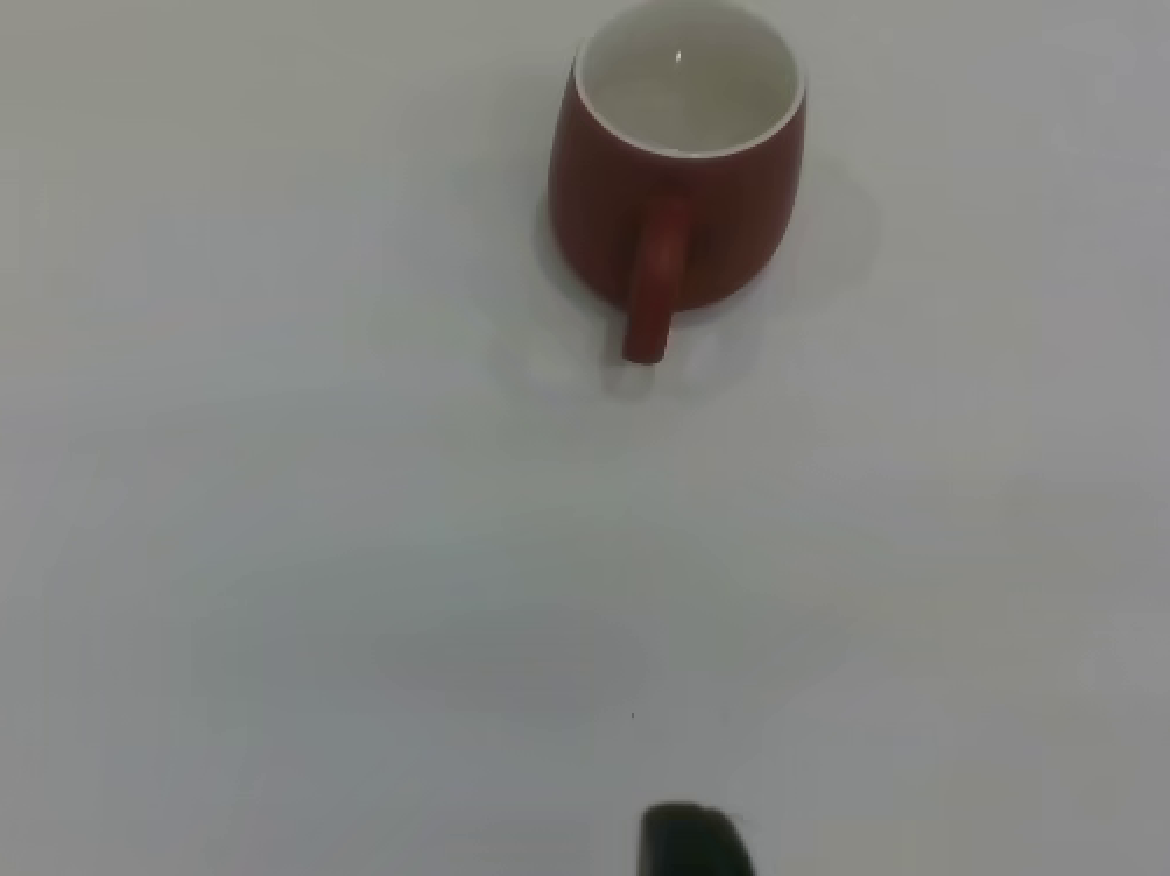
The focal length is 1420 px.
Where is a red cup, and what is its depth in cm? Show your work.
Position in the image: (679, 166)
Opposite edges: (552, 156), (794, 205)
Apparent span = sqrt((794 - 552)^2 + (205 - 156)^2) = 247 px
Actual span ≈ 9.1 cm
Distance from the camera = focal length * actual span / apparent span = 1420 * 9.1 / 247 = 52.3 cm
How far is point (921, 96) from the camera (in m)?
0.597
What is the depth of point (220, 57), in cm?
61.1
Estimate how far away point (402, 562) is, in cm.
50.5
